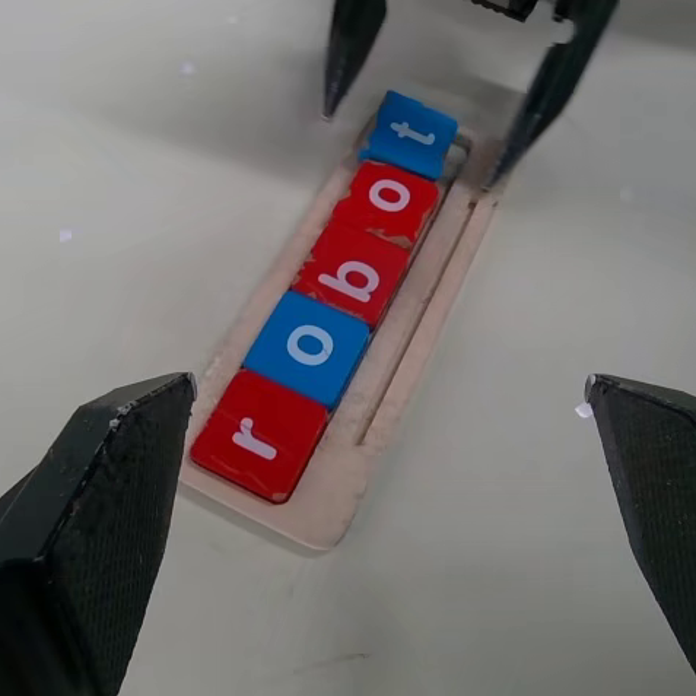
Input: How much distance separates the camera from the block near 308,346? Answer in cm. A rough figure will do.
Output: About 18 cm.
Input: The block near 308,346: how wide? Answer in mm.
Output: About 31 mm.
